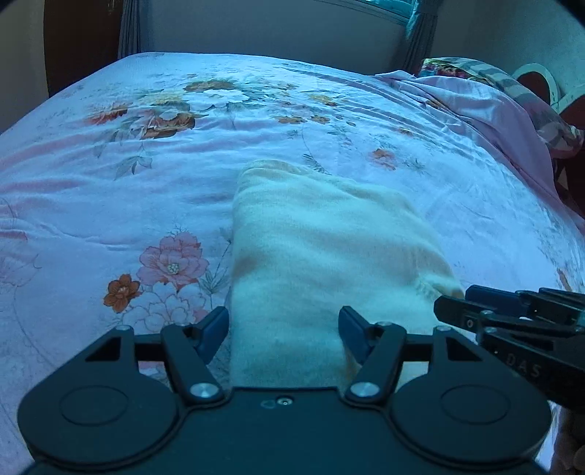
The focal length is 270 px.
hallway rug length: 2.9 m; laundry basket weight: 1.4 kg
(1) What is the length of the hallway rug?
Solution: The hallway rug is 2.9 m long.
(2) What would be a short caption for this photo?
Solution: Pale cloth on a floral bed
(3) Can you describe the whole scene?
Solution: A pale, plain piece of cloth lies on a bed covered with a flower-patterned sheet. A dark gripper reaches in from the bottom and right of the view. Near the far right corner of the bed there is a patterned fabric item.
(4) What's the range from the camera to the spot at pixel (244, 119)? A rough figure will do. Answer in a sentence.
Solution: In this image, the depth of the spot at pixel (244, 119) is roughly 40 cm.
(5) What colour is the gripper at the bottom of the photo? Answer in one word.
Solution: Black
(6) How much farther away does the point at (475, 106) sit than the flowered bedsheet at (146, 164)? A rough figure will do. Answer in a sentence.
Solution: Along the depth axis, the point at (475, 106) lies beyond the flowered bedsheet at (146, 164) by 34 cm.
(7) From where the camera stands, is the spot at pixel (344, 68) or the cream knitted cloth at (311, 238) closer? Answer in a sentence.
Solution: Of the spot at pixel (344, 68) and the cream knitted cloth at (311, 238), the one in front from the camera's view is the cream knitted cloth at (311, 238).
